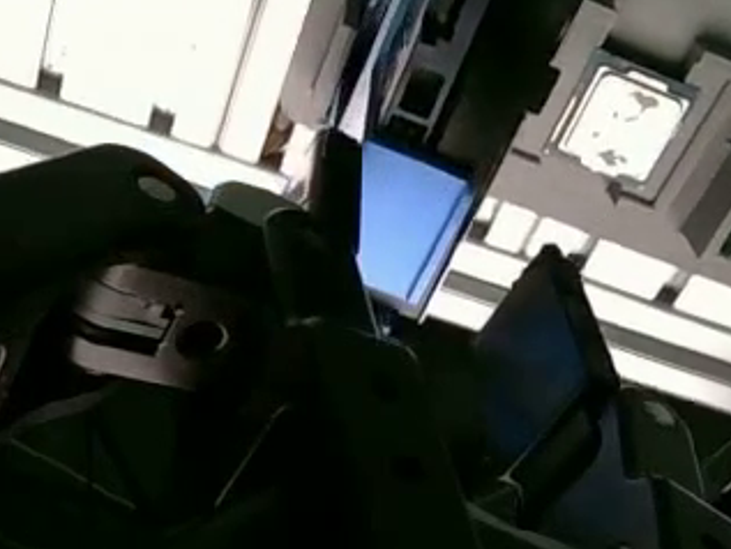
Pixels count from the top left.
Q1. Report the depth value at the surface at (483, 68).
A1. About 149 millimetres.

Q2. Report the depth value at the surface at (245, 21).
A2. About 301 millimetres.

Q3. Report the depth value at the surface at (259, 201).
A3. About 124 millimetres.

